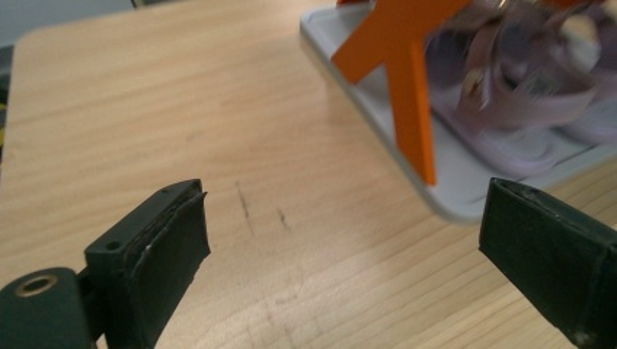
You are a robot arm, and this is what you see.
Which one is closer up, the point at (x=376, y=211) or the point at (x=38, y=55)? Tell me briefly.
The point at (x=376, y=211) is the nearer one.
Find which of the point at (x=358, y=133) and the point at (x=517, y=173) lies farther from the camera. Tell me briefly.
It's the point at (x=358, y=133).
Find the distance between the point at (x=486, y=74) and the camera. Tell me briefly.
Approximately 18.8 centimetres.
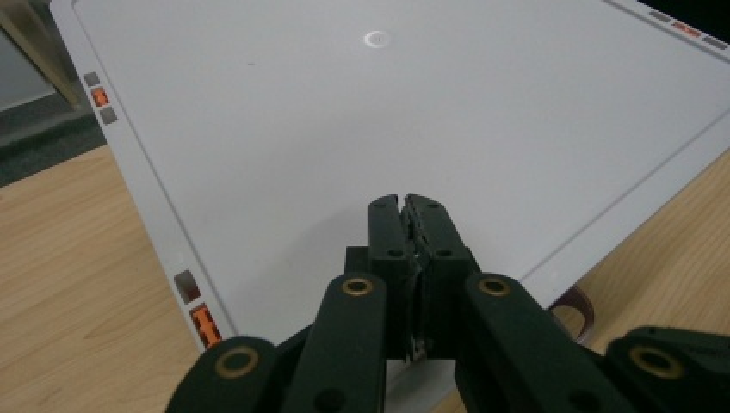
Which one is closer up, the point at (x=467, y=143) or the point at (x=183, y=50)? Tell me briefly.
The point at (x=467, y=143) is the nearer one.
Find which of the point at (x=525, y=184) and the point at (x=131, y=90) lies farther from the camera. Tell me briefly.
It's the point at (x=131, y=90).
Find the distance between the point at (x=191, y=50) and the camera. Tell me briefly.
Approximately 16.5 centimetres.
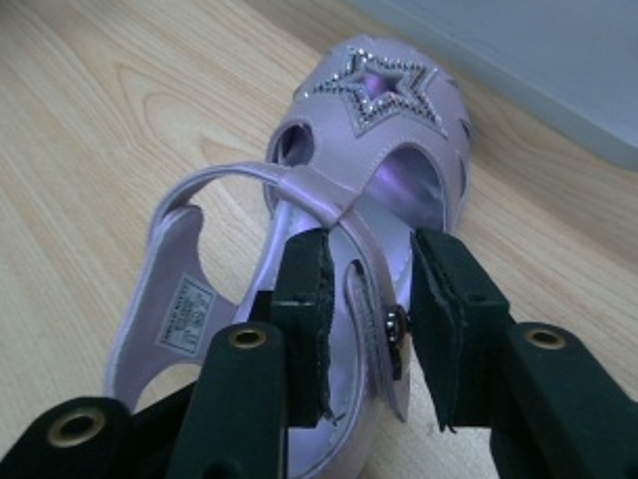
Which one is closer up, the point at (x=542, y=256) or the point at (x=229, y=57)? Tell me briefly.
The point at (x=542, y=256) is the nearer one.
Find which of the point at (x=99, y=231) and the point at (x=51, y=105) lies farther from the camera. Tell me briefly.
It's the point at (x=51, y=105).
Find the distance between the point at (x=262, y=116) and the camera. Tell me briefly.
Approximately 20.4 centimetres.
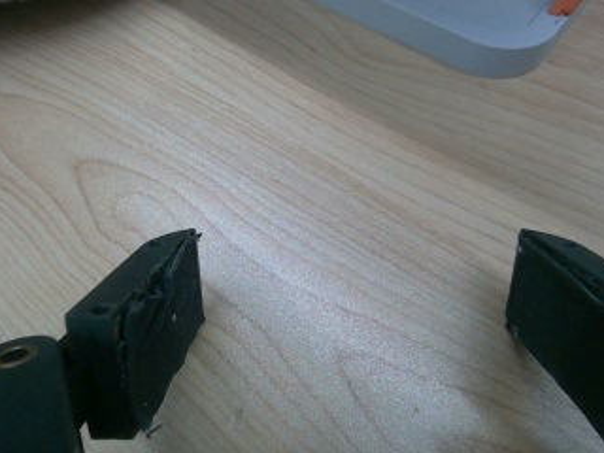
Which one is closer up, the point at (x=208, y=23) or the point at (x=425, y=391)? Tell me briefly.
The point at (x=425, y=391) is the nearer one.
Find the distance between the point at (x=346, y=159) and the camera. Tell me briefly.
Approximately 12.5 centimetres.
